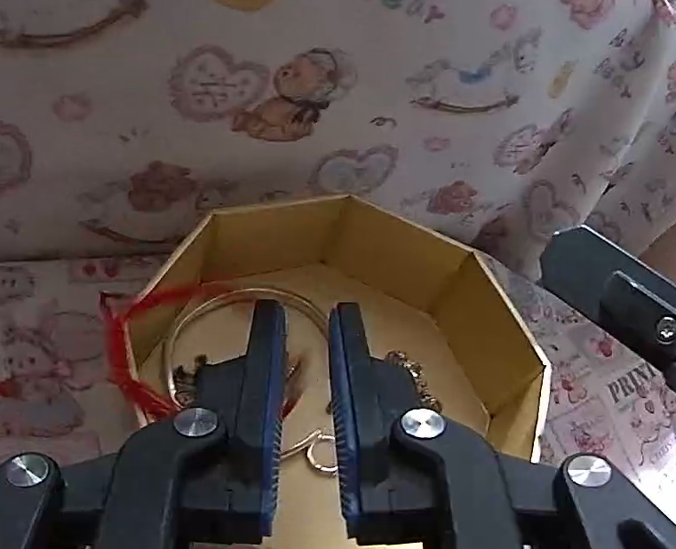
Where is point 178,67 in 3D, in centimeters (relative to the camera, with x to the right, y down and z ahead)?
(-4.2, -5.4, 13.2)

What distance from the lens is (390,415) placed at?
87 mm

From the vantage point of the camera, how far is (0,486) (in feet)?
0.208

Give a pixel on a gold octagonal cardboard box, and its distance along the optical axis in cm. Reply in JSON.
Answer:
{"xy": [508, 366], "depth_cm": 17.7}

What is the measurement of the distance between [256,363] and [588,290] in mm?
85

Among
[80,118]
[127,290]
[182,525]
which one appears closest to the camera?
[182,525]

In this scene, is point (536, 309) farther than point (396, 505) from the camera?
Yes

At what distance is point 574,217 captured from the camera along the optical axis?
0.252m

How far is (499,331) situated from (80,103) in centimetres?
14.8

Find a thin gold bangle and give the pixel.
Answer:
(204,309)

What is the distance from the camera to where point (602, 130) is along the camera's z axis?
0.223 meters

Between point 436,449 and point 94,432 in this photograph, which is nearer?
point 436,449

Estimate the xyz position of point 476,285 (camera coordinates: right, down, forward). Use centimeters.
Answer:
(4.8, 0.5, 18.6)

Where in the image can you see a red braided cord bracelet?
(118,349)

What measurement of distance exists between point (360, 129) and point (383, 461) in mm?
129

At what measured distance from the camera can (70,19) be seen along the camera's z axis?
0.106m

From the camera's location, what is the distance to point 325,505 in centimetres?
15.9

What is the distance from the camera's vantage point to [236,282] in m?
0.196

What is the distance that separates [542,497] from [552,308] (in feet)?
0.746

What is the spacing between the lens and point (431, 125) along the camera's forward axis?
19.0cm
